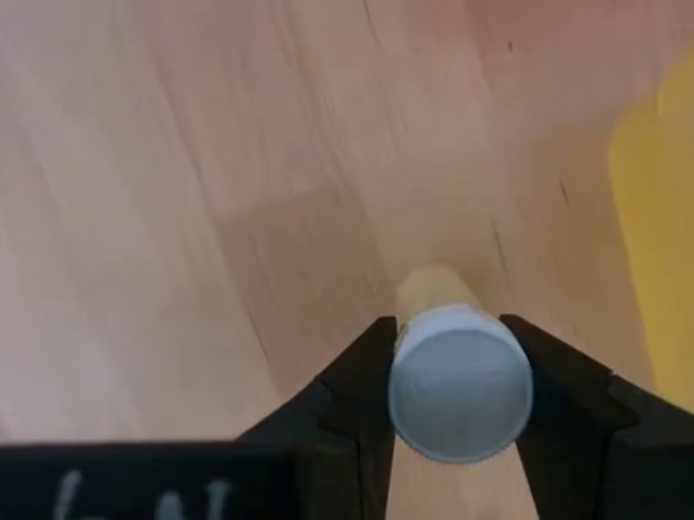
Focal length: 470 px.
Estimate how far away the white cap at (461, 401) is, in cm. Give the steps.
True size ≈ 2.7 cm
Edges: (461, 305), (461, 462)
Apparent size = 462 - 305 = 157 px
Depth = focal length × true size / apparent size = 470 × 2.7 / 157 = 8.1 cm
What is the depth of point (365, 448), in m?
0.067
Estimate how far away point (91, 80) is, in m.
0.139
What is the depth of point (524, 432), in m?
0.086
